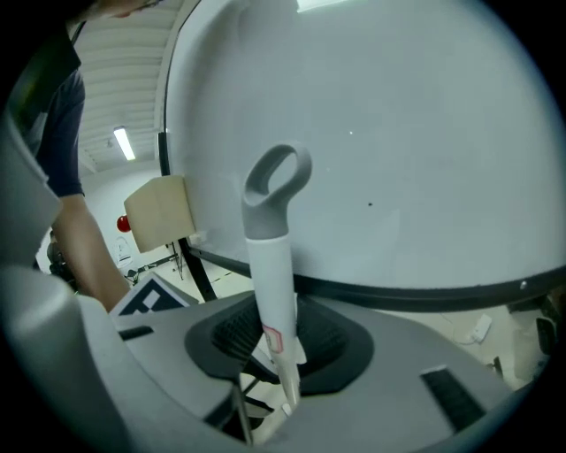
If I'm looking through this camera, how far away is pixel column 159, row 209?
About 175 millimetres.

please estimate depth for pixel column 319, row 268
About 90 millimetres.

Please verify whether the lens is less than 350 millimetres from pixel column 173, row 202.
Yes.

Please compare pixel column 202, row 248 and pixel column 347, row 181 and say which is nearer to the camera.
Pixel column 347, row 181.

Quick one: depth of pixel column 312, row 287?
About 92 millimetres.

Find the depth of pixel column 304, row 224.
About 89 millimetres.

